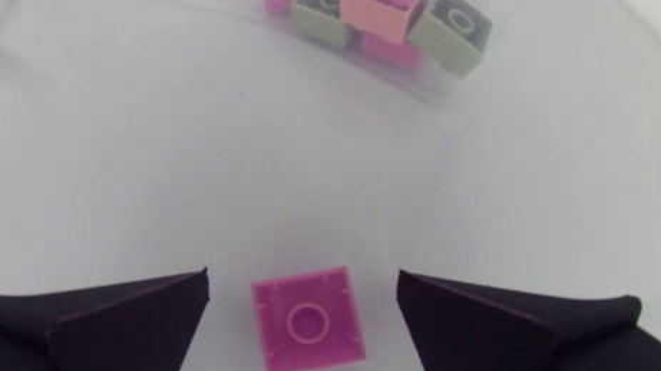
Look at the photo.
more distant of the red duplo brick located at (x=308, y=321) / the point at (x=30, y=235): the point at (x=30, y=235)
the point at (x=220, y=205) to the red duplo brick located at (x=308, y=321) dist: 6.3 cm
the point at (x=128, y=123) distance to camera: 14.6 cm
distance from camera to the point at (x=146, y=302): 6.2 cm
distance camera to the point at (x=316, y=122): 14.9 cm
